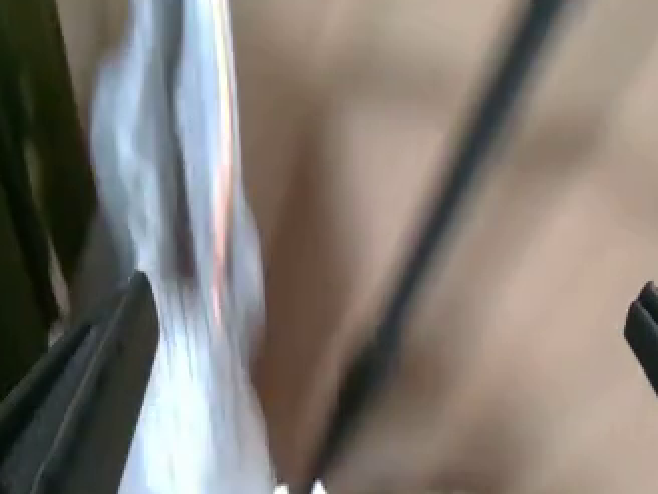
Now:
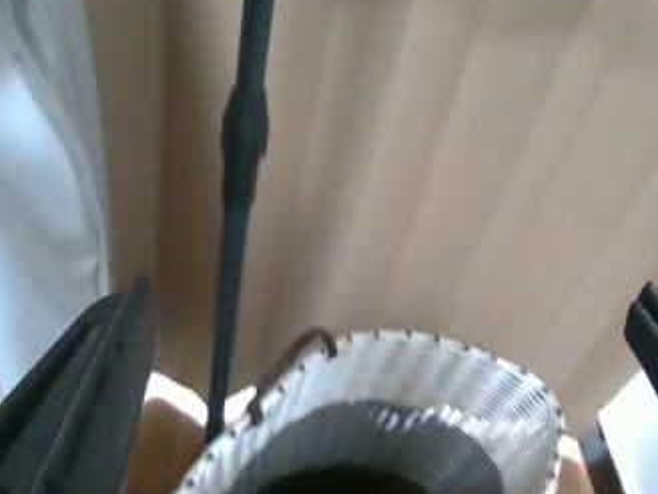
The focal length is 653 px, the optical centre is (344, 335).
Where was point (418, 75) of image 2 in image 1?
[551, 255]
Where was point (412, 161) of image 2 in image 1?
[524, 329]
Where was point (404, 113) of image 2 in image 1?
[527, 286]
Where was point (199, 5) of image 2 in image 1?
[344, 161]
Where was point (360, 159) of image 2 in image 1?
[470, 317]
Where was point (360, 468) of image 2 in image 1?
out of view
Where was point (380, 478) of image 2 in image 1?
out of view
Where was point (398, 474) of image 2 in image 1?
out of view
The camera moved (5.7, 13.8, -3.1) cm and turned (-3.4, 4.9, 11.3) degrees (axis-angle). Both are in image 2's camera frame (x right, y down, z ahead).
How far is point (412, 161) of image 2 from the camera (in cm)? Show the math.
In image 1: (524, 329)
Lens distortion: small
Without the rotation = (524, 329) rotated by (3.4, -4.9, -11.3) degrees = (458, 262)
Shift in y = 262 − 161 = 101 px
Pixels from centre = 262 − 335 = -73 px
Depth = (focal length × move down − pixels from centre × move ahead) ÷ shift = (653 × 13.8 − (-73) × (-3.1)) ÷ 101 = (9011.4 − 226.3) ÷ 101 = 8785.1 ÷ 101 = 87.0 cm
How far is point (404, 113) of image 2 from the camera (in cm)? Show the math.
In image 1: (527, 286)
Lens distortion: small
Without the rotation = (527, 286) rotated by (3.4, -4.9, -11.3) degrees = (453, 219)
Shift in y = 219 − 113 = 106 px
Pixels from centre = 219 − 335 = -116 px
Depth = (focal length × move down − pixels from centre × move ahead) ÷ shift = (653 × 13.8 − (-116) × (-3.1)) ÷ 106 = (9011.4 − 359.6) ÷ 106 = 8651.8 ÷ 106 = 81.6 cm
